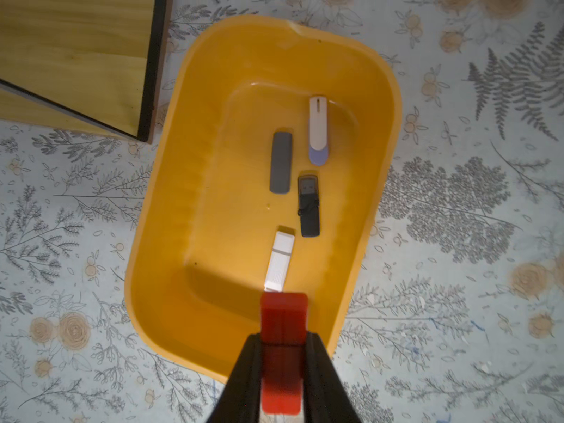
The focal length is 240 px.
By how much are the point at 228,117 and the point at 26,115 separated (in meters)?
0.225

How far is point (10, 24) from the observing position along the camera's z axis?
26.0cm

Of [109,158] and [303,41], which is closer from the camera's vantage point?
[303,41]

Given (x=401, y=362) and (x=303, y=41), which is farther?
(x=401, y=362)

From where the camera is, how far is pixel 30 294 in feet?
0.880

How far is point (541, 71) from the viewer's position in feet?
0.684

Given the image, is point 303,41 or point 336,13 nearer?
point 303,41

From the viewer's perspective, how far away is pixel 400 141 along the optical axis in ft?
0.730

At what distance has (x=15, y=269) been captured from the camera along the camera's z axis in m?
0.270

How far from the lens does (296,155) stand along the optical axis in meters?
0.231

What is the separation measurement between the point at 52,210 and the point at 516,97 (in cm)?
47.8

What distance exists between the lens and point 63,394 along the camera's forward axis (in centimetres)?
26.3

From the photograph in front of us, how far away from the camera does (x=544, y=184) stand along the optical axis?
0.209m

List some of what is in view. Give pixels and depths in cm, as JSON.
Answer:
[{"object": "shallow yellow-orange plastic storage box", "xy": [152, 234], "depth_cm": 19.6}, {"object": "red rectangular flash drive", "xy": [283, 314], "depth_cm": 8.3}]

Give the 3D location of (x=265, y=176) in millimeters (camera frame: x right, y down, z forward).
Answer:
(-16, -32, 235)

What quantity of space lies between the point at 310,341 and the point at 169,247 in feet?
0.587

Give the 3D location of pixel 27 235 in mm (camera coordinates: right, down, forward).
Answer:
(-288, 25, 268)

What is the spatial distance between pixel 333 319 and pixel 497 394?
0.604ft
